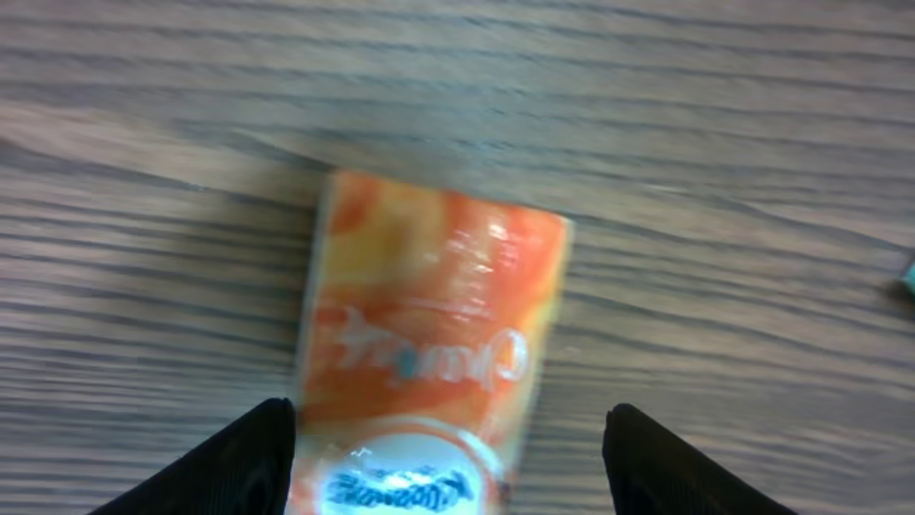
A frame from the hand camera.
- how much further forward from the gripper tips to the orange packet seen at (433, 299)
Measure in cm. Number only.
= 1.0
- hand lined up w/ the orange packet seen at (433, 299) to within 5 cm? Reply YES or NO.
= YES
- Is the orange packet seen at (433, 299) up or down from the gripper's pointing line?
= up
